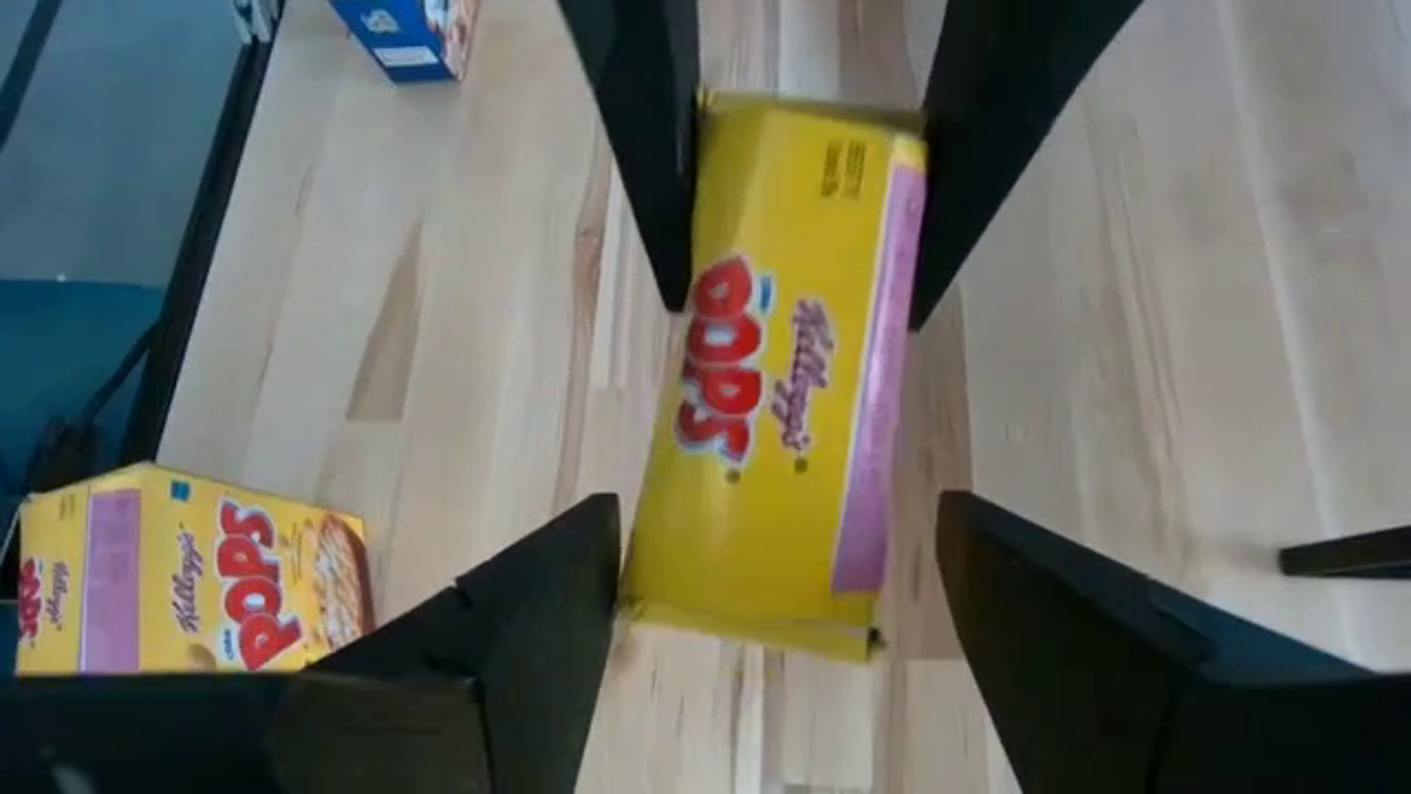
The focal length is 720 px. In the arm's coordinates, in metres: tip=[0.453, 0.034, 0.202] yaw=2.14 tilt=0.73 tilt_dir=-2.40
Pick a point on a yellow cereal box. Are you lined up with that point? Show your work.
Yellow cereal box: pixel (757, 561)
Spot straight below the gripper: (789, 519)
Error right in the picture ≈ -0.003 m
Error up in the picture ≈ -0.009 m
Picture right, in the arm's axes = (cos(yaw), sin(yaw)) = (cos(2.14), sin(2.14)) = (-0.539, 0.842)
Picture up, in the arm's axes = (-sin(yaw), cos(yaw)) = (-0.842, -0.539)
Move = error right × picture right + error up × picture up = -0.003 × (-0.539, 0.842) + (-0.009) × (-0.842, -0.539) = (0.009, 0.002) m
Goal = tip + move = (0.453, 0.034) + (0.009, 0.002) = (0.462, 0.036) m
Length of the move = √(0.009² + 0.002²) = 0.009 m
Lined up (within 0.02 m)? 0.009 < 0.02, so yes
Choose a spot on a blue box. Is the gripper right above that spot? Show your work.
Blue box: pixel (413, 31)
Spot straight below the gripper: (789, 519)
Error right in the picture ≈ -0.201 m
Error up in the picture ≈ 0.296 m
Picture right, in the arm's axes = (cos(yaw), sin(yaw)) = (cos(2.14), sin(2.14)) = (-0.539, 0.842)
Picture up, in the arm's axes = (-sin(yaw), cos(yaw)) = (-0.842, -0.539)
Move = error right × picture right + error up × picture up = -0.201 × (-0.539, 0.842) + 0.296 × (-0.842, -0.539) = (-0.141, -0.329) m
Goal = tip + move = (0.453, 0.034) + (-0.141, -0.329) = (0.312, -0.295) m
Length of the move = √((-0.141)² + (-0.329)²) = 0.358 m
Lined up (within 0.02 m)? 0.358 ≥ 0.02, so no
